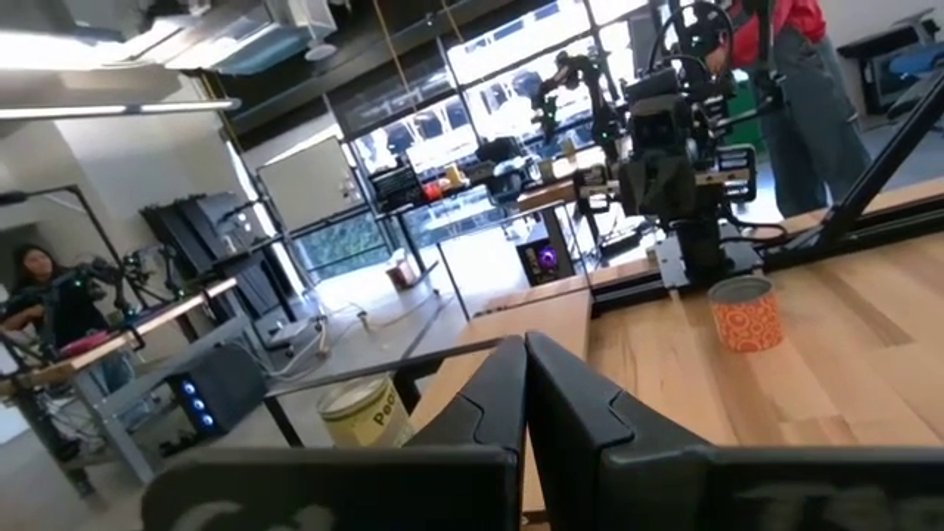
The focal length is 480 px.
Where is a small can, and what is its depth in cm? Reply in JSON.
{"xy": [362, 410], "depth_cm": 39.4}
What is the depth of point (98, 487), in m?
2.919
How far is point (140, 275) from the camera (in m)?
3.569
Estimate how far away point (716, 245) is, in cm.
64.9
